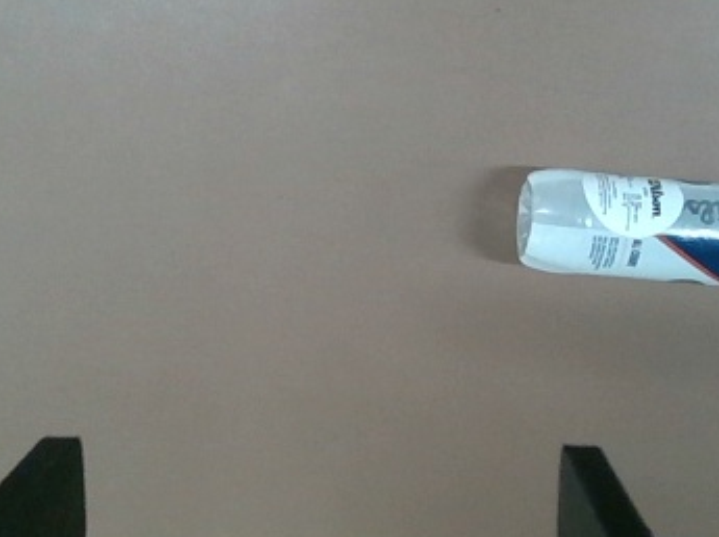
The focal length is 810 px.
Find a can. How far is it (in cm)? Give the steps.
Position in the image: (582, 223)
Edge pixels: (675, 280), (683, 183)
Apparent size = √((683 − 675)² + (280 − 183)²) = 97 px
True size ≈ 6.8 cm
Depth = focal length × true size ÷ apparent size = 810 × 6.8 ÷ 97 = 56.8 cm
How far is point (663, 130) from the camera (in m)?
0.61
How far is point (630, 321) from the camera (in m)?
0.63
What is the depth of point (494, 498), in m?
0.66
